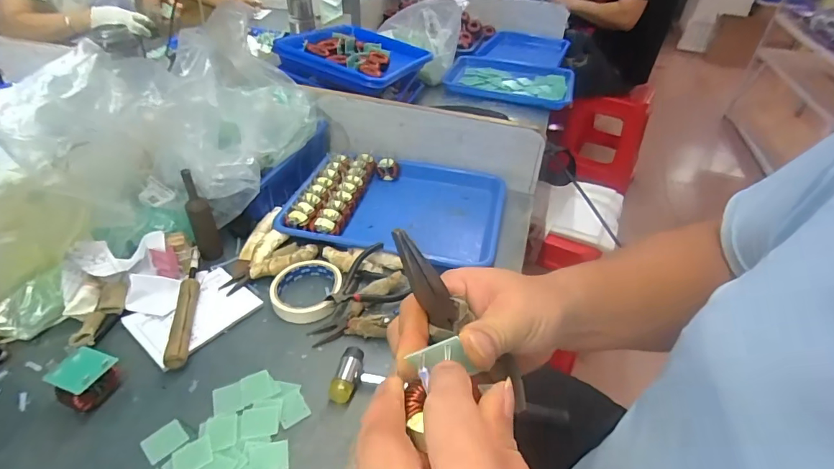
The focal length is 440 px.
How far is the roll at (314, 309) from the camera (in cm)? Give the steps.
Edges: (269, 288), (340, 288)
True size ≈ 9.2 cm
Size in the image = 340 - 269 = 71 px
Depth = focal length × true size / size in the image = 440 × 9.2 / 71 = 57.0 cm
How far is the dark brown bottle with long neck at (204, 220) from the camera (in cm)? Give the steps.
Edges: (184, 168), (215, 260)
True size ≈ 13.0 cm
Size in the image = √((215 - 184)² + (260 - 168)²) = 97 px
Depth = focal length × true size / size in the image = 440 × 13.0 / 97 = 59.0 cm
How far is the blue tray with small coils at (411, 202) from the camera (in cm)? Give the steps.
Edges: (287, 201), (499, 238)
True size ≈ 35.3 cm
Size in the image = √((499 - 287)² + (238 - 201)²) = 215 px
Depth = focal length × true size / size in the image = 440 × 35.3 / 215 = 72.2 cm
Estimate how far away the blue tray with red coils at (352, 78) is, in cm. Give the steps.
Edges: (274, 43), (420, 71)
True size ≈ 32.9 cm
Size in the image = √((420 - 274)² + (71 - 43)²) = 149 px
Depth = focal length × true size / size in the image = 440 × 32.9 / 149 = 97.2 cm
